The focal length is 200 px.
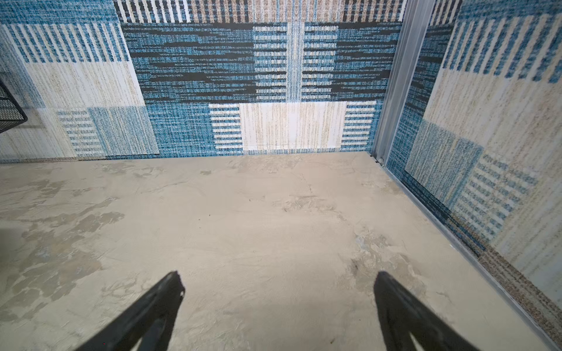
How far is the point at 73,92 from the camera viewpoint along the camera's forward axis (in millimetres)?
432

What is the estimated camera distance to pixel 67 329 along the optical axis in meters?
0.187

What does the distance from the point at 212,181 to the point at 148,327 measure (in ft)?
1.075

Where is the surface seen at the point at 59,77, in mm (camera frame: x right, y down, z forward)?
(-462, -188, 417)

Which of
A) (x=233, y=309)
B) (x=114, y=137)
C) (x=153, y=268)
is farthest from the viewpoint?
(x=114, y=137)

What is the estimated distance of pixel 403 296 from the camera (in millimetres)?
76

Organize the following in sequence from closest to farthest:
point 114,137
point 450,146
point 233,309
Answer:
point 233,309
point 450,146
point 114,137

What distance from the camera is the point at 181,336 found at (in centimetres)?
18.2

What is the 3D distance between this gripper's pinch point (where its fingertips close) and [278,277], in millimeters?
148

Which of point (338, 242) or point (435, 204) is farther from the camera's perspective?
point (435, 204)

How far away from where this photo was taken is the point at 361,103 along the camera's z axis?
476 millimetres

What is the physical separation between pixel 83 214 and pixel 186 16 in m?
0.375

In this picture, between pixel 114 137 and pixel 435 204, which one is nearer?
pixel 435 204

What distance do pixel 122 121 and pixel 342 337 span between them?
22.52 inches

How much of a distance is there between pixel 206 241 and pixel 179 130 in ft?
1.032

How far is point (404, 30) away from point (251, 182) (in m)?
0.425

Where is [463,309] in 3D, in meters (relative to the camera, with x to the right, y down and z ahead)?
(0.191, 0.132, 0.202)

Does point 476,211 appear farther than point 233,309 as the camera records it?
Yes

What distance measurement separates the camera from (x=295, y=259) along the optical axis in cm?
24.8

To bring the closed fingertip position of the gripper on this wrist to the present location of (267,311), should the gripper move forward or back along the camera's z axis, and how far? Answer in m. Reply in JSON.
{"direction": "forward", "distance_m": 0.106}

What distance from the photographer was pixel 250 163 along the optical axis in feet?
1.456

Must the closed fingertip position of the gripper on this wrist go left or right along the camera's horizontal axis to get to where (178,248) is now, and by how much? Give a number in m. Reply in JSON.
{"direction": "left", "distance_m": 0.130}

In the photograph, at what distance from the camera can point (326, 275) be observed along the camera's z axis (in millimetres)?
231

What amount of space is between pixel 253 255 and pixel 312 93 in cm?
35.9

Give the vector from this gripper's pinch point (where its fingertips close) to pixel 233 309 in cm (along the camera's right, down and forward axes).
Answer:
(-4.5, 8.0, 10.7)

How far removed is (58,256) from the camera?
251mm

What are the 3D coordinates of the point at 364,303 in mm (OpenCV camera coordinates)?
(90, 128, 206)
